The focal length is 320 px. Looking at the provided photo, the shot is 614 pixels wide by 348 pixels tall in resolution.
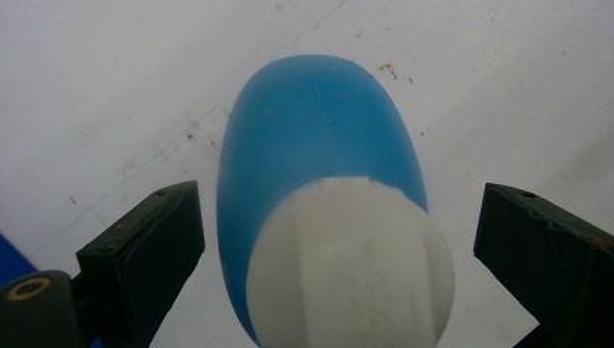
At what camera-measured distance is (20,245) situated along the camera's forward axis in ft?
0.725

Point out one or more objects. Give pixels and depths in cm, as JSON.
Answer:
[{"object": "white ribbed cap", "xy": [351, 264], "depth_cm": 4.1}]

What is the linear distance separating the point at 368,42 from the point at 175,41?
139 mm

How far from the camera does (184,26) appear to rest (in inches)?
8.72

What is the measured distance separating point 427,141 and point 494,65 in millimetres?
79

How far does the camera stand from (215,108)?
0.226 m

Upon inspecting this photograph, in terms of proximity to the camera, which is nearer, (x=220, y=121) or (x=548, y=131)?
(x=220, y=121)

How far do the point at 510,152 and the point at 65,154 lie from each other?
13.07 inches

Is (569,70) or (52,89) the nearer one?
(52,89)

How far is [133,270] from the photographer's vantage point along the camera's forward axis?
6.6 centimetres

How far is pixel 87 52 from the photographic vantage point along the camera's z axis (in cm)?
21.7

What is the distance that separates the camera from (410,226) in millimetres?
44

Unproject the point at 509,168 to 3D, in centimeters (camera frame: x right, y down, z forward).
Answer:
(16.0, -0.4, 24.7)

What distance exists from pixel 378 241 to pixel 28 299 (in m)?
0.062

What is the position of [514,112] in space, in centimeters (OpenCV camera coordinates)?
(16.3, -4.9, 24.5)

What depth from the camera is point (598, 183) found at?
0.255m

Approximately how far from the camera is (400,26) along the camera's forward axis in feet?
0.769

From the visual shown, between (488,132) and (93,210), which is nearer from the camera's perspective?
(93,210)
